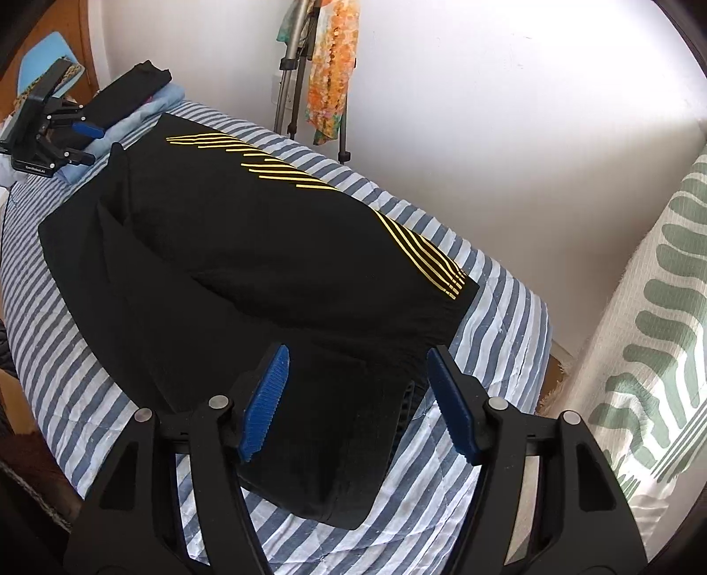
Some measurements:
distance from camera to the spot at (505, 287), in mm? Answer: 257
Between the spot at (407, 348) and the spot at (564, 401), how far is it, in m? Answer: 0.248
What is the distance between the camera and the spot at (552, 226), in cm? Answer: 42.4
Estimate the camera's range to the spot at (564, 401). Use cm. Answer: 23.3
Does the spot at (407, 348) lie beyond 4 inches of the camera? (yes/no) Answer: Yes.
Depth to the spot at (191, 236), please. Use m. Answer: 0.203
